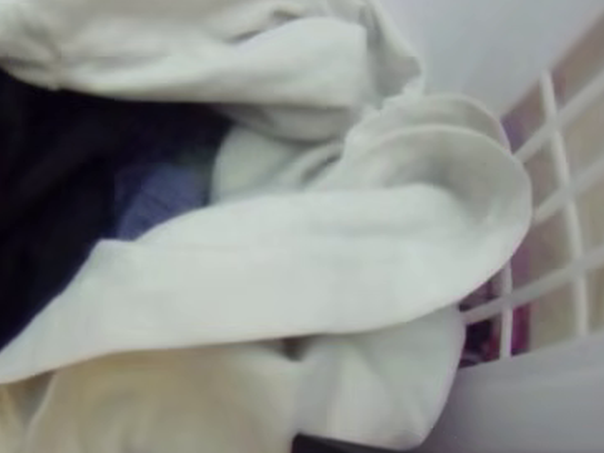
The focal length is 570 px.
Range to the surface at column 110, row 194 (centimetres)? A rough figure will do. The camera is 16 centimetres from the surface at column 110, row 194.
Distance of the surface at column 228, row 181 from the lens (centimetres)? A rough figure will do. Somewhere near 17 centimetres.
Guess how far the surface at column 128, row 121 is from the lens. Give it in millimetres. The camera is 165 millimetres from the surface at column 128, row 121.
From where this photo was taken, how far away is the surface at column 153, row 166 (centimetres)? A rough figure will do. The camera is 17 centimetres from the surface at column 153, row 166.
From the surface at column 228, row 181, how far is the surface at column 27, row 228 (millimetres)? ~60 millimetres
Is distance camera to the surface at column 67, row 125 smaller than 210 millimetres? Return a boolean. True
